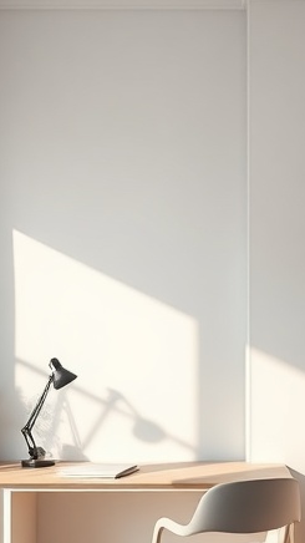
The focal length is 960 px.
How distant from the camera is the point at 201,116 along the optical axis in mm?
4349

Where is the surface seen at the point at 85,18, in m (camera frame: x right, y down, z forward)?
(-0.30, -1.11, 4.39)

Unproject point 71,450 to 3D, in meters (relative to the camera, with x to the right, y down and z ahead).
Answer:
(-0.36, 0.80, 4.25)

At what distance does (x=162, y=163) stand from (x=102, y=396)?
3.50 ft

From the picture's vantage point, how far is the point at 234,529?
319 cm

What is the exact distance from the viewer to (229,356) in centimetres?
426

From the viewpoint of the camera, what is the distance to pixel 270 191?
13.7ft

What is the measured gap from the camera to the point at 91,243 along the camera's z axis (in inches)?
170

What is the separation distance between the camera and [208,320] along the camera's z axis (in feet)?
14.0

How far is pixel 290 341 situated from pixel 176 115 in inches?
44.5

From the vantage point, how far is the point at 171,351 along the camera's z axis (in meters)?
4.27

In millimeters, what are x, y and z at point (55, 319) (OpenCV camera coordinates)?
(-433, 216, 4308)

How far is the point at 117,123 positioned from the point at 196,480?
1.63 meters

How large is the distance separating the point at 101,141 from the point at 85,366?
3.29 feet

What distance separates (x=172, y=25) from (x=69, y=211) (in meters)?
0.94

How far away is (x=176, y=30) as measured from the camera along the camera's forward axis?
438cm

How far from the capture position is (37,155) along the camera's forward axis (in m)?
4.36

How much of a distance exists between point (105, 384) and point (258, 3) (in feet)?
5.82
